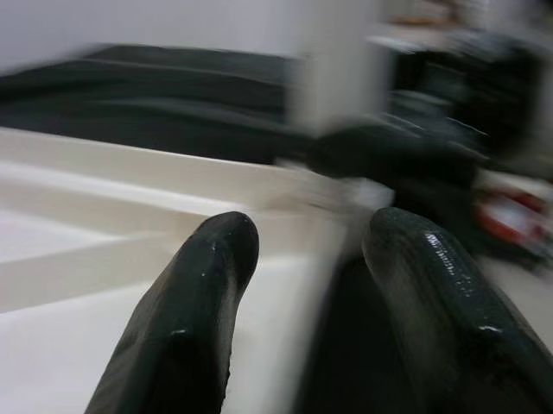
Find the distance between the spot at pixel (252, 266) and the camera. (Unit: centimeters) 9.3cm.
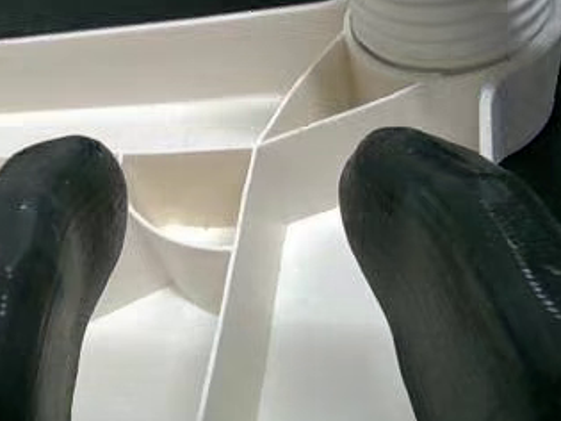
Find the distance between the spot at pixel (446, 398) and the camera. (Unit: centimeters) 7.8cm.
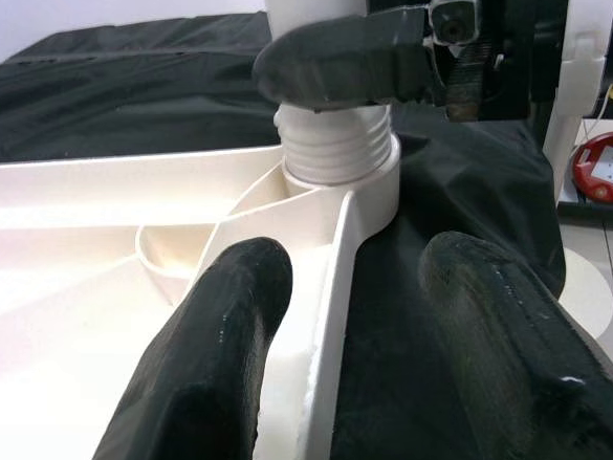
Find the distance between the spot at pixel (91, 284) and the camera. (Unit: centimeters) 18.4cm.
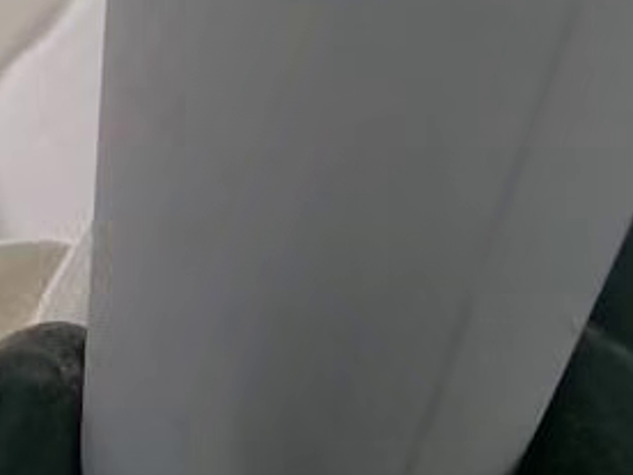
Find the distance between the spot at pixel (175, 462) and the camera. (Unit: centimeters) 6.1cm.
